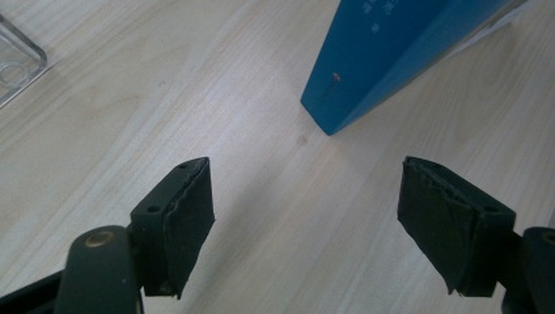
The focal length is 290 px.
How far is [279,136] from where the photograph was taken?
0.162 m

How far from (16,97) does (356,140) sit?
0.185 m

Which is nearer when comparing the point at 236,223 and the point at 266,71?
the point at 236,223

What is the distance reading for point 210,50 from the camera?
0.551 ft

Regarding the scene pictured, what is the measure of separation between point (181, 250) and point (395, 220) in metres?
0.126

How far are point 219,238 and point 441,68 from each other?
17.8 cm

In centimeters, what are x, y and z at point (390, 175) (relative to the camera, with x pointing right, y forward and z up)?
(6.6, 16.6, -1.1)

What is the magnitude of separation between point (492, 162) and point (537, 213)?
39 millimetres

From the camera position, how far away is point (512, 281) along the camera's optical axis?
2.40 inches

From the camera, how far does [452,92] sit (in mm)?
186

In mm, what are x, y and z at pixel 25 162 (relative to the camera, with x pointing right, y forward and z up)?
(-126, 140, -3)

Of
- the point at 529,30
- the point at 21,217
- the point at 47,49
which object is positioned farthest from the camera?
the point at 529,30

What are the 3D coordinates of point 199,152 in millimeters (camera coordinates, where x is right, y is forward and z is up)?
(-42, 154, 3)

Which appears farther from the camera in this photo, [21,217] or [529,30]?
[529,30]

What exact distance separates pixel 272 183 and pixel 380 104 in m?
0.081

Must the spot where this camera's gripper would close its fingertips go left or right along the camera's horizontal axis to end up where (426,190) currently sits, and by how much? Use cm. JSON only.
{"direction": "right", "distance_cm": 3.4}

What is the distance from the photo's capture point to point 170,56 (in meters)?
0.164

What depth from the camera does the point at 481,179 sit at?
0.173 metres

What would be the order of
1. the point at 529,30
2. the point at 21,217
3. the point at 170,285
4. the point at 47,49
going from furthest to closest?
1. the point at 529,30
2. the point at 47,49
3. the point at 21,217
4. the point at 170,285

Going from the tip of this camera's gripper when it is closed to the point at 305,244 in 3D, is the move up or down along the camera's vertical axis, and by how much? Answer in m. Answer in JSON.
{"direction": "down", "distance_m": 0.038}

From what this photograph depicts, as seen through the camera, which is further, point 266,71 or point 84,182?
point 266,71

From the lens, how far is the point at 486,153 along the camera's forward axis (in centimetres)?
17.8

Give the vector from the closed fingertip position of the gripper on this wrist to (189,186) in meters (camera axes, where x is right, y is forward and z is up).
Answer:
(-0.035, -0.032, -0.001)

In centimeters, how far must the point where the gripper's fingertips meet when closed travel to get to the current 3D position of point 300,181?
4.4

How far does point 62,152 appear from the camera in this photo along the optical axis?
144 millimetres

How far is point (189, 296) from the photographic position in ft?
0.449
